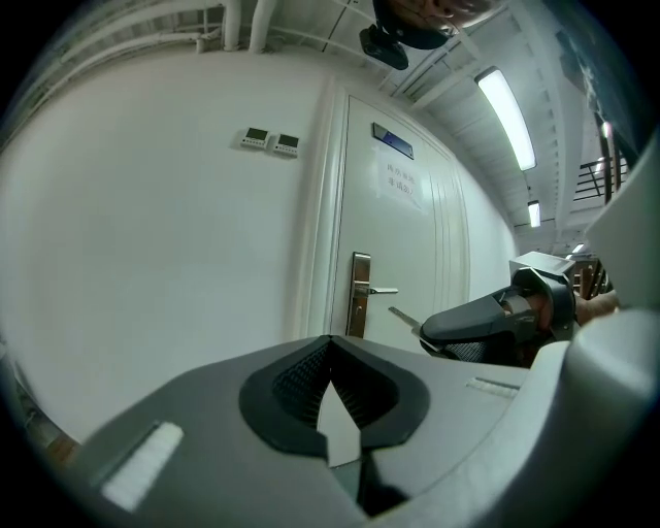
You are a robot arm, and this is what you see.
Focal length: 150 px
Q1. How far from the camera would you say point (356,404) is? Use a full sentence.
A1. The camera is separated from point (356,404) by 7.5 cm.

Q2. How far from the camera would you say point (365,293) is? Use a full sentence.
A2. The camera is separated from point (365,293) by 52.4 cm.

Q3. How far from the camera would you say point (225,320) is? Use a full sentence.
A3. The camera is separated from point (225,320) by 35.9 cm.

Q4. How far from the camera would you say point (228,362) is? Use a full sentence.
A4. The camera is separated from point (228,362) by 6.2 cm.

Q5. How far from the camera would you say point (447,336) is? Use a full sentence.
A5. The camera is separated from point (447,336) by 10.5 cm.

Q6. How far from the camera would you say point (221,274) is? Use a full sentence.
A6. The camera is separated from point (221,274) by 36.4 cm.

